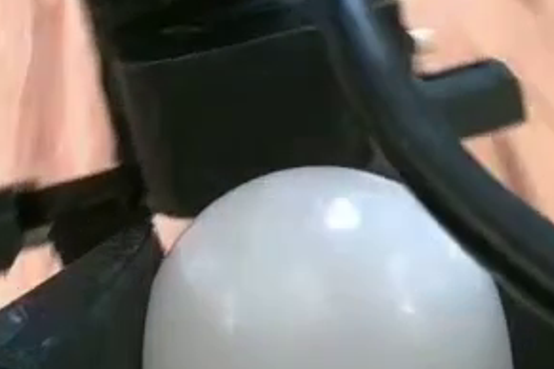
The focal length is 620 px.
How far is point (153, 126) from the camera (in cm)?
12.3
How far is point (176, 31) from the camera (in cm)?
12.2
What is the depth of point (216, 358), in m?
0.08
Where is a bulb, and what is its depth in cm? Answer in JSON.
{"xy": [328, 352], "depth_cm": 8.1}
